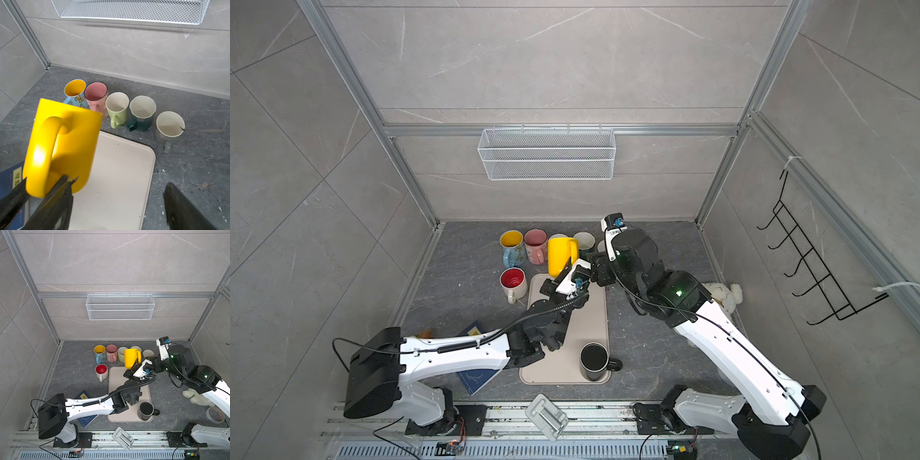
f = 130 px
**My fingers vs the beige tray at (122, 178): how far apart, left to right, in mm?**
Right by 5 mm.

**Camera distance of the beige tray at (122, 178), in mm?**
Roughly 419 mm.

